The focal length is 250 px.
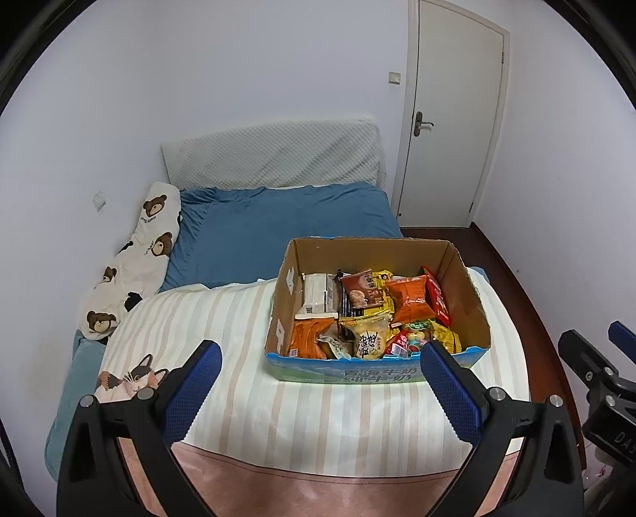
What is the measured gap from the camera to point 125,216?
0.959 meters

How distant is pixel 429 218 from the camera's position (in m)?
1.821

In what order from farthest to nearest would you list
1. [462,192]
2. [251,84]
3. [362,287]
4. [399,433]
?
[462,192]
[251,84]
[362,287]
[399,433]

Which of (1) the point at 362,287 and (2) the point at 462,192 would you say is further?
(2) the point at 462,192

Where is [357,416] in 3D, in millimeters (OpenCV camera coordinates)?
(52, 207, 297)

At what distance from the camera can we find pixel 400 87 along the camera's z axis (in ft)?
3.686

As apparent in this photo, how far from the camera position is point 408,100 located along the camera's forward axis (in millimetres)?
1173

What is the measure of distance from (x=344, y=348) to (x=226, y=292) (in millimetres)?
242

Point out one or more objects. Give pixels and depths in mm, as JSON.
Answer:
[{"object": "cardboard box", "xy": [286, 294], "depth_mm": 406}, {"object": "blue sheet", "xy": [278, 230], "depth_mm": 1208}, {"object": "bear-print pillow", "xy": [134, 259], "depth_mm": 902}, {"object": "striped blanket", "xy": [326, 417], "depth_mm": 299}]

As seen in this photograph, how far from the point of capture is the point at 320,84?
44.38 inches

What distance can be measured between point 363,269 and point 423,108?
53.77 inches

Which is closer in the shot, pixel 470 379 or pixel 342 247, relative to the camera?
pixel 470 379

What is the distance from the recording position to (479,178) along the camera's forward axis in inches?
60.56

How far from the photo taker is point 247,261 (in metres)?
1.056

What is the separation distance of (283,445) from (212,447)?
0.103 metres

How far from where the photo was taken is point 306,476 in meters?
0.251

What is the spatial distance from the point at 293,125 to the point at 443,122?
38.48 inches

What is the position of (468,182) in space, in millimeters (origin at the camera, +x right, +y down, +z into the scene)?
(1163, -677, 1576)
